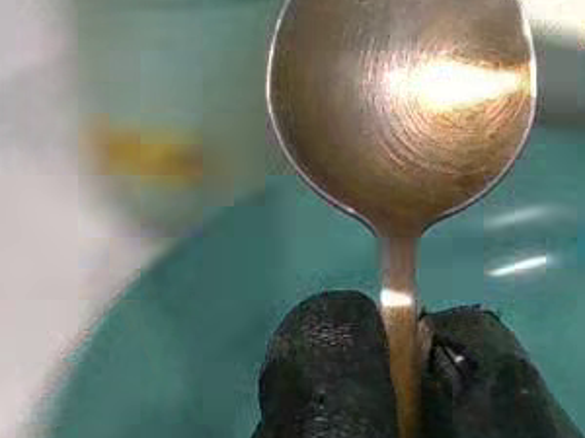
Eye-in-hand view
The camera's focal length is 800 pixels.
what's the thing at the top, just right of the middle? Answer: it's the round bowl of a metal spoon.
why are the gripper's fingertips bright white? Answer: they aren't white, the fingertips are black.
what depth is the spoon at (398, 73) at
No need to be exact. Answer: I'd say 0.12 m.
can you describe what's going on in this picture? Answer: a gripper with dark, worn-looking fingertips is holding a shiny metal spoon upright by its handle. behind it there's a glossy teal surface with a curved edge, plus a pale area on the left and a blurry yellow-orange patch toward the upper left.
